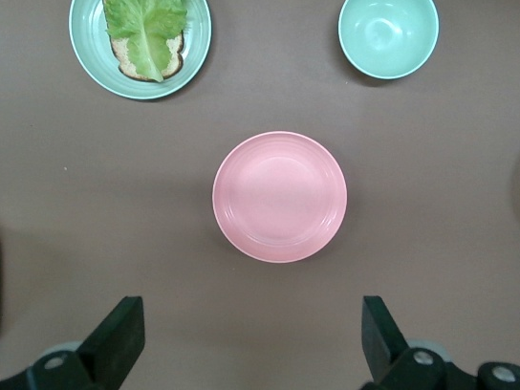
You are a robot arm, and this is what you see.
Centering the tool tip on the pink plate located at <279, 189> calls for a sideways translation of 1.3 cm to the right.
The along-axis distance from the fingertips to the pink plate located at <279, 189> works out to 40.2 cm.
